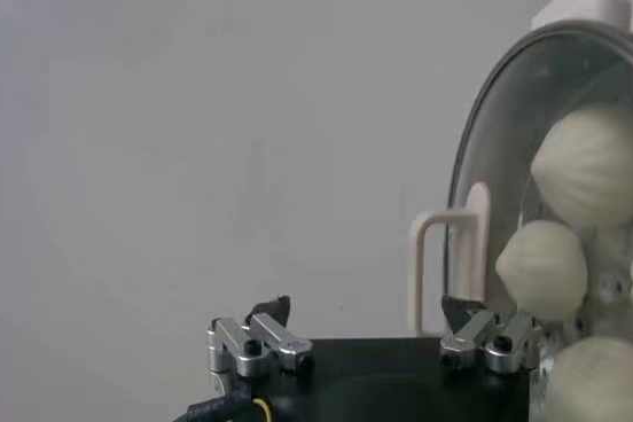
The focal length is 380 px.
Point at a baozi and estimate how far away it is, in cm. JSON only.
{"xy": [596, 164], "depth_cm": 21.8}
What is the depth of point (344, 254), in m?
0.54
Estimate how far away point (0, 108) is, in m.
0.54
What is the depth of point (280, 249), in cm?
53.6
